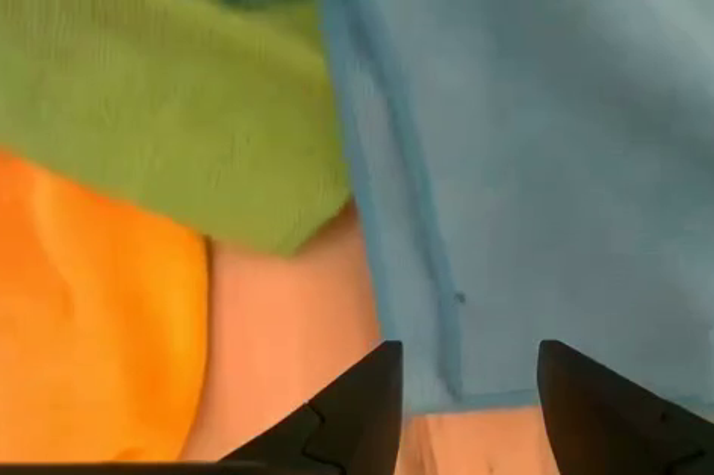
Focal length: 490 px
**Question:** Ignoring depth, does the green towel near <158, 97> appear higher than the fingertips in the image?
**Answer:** Yes.

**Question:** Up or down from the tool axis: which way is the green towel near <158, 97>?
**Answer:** It's up.

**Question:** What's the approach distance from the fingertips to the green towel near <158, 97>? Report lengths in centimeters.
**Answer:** 8.1 centimeters from the fingertips.

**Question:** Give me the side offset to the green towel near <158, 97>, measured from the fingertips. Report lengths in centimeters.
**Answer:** For the green towel near <158, 97>: 10.4 centimeters left.

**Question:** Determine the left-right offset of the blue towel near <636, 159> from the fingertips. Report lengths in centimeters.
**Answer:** Close to 5.5 centimeters right.

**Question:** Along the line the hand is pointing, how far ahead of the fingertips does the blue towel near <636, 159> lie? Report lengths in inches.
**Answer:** The blue towel near <636, 159>: 2.5 inches.

